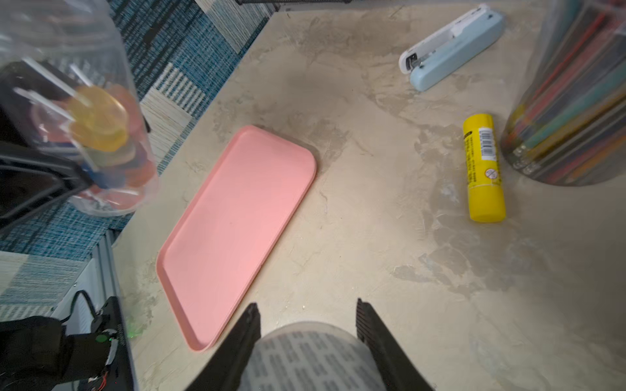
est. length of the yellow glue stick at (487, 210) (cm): 9.9
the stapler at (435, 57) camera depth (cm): 26.0
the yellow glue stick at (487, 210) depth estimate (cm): 19.1
